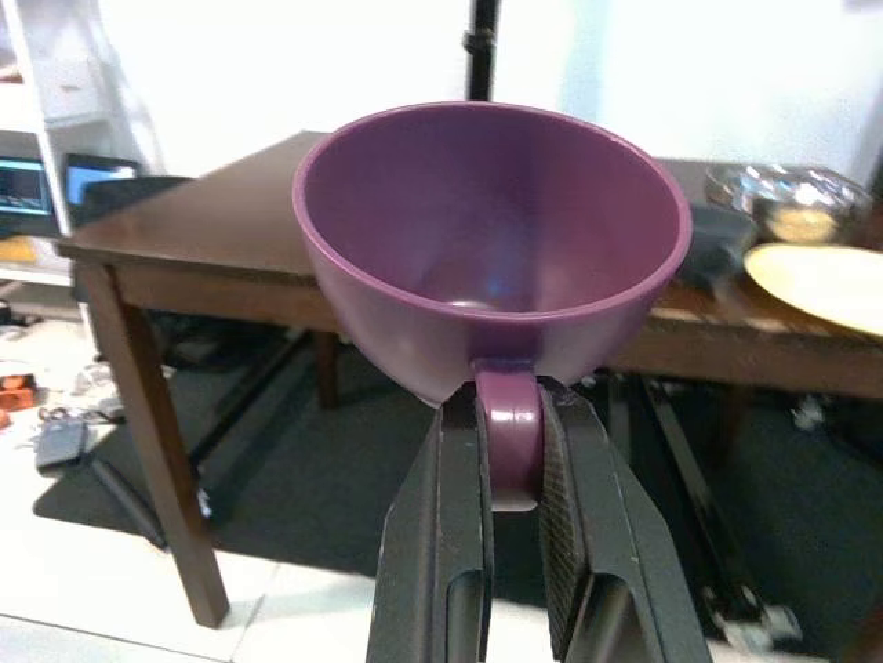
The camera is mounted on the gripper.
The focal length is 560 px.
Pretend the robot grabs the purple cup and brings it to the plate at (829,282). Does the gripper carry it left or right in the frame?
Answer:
Right.
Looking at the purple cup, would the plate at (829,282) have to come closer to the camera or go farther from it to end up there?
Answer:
Closer.
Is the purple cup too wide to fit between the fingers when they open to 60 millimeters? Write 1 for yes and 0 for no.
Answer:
1
